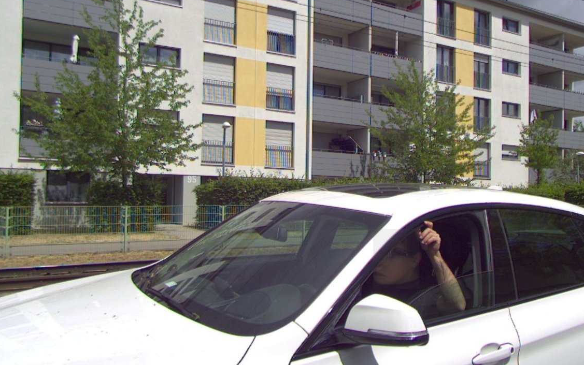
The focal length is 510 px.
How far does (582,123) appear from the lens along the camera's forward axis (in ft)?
148

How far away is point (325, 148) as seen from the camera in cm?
2693

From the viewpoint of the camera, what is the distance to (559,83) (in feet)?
123

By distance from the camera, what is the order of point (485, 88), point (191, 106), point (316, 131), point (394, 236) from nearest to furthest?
point (394, 236)
point (191, 106)
point (316, 131)
point (485, 88)

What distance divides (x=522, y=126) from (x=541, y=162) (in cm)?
239

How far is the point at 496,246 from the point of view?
231 centimetres

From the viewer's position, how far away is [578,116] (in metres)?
44.3

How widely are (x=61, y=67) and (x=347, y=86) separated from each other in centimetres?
1640

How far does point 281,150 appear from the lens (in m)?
25.6

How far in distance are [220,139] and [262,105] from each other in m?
2.73

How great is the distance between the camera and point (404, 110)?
2490cm

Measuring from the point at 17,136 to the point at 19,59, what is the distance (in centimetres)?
290

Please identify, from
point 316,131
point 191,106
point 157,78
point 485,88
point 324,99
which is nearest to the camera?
point 157,78

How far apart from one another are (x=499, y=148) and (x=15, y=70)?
2841 cm

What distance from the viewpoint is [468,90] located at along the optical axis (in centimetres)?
3223

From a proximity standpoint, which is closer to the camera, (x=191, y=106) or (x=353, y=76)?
(x=191, y=106)

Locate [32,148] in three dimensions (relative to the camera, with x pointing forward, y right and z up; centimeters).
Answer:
(1981, -1014, 128)

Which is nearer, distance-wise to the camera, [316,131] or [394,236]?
[394,236]

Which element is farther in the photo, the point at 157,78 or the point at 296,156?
the point at 296,156

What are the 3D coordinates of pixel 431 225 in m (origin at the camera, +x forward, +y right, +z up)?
(2.41, 0.66, -0.19)

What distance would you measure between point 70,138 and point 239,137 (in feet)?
29.9

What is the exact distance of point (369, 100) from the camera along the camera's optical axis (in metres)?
28.4

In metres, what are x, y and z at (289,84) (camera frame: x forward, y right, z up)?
(25.95, -0.13, 4.82)
